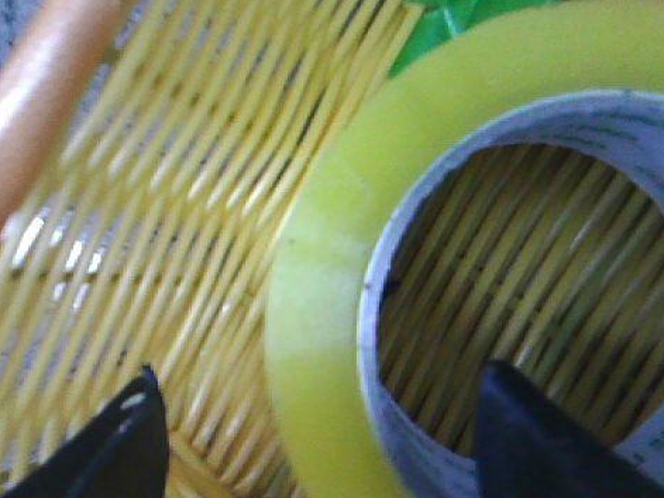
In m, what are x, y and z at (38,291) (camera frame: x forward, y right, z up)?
(0.132, -0.056, -0.008)

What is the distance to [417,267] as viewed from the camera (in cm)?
17.0

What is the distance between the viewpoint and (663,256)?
0.17 m

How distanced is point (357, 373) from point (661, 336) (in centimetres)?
9.4

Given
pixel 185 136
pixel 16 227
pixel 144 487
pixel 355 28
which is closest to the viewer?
pixel 144 487

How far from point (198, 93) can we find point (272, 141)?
2.5cm

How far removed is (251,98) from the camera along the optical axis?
0.15 meters

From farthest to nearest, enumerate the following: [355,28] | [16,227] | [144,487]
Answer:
[355,28], [16,227], [144,487]

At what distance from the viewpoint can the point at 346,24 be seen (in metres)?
0.16

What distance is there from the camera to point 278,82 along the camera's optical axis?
6.18 inches

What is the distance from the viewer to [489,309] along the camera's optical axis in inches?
6.68

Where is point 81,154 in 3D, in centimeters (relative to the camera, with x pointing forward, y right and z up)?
(12.5, -4.6, 1.7)

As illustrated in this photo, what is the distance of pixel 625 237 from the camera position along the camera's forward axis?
0.555 ft

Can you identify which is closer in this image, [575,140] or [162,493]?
[162,493]

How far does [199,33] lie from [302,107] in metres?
0.04

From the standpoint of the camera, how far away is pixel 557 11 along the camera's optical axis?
0.12 m

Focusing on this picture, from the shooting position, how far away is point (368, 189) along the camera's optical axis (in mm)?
113

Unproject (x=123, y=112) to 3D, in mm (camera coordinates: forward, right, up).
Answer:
(128, -39, 26)

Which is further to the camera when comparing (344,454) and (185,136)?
(185,136)

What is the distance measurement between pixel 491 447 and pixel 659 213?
0.09 m

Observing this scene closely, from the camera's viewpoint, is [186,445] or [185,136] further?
[186,445]

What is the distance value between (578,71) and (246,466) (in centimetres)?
11.5

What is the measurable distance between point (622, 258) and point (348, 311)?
0.09 m
